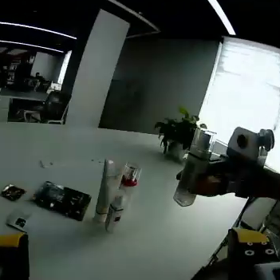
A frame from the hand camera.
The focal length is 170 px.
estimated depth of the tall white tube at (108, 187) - 36.6 cm.
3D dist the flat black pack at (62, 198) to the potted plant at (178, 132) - 87.3 cm.
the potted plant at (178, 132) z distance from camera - 111.7 cm.
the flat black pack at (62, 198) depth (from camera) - 42.1 cm.
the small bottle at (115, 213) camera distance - 35.1 cm.
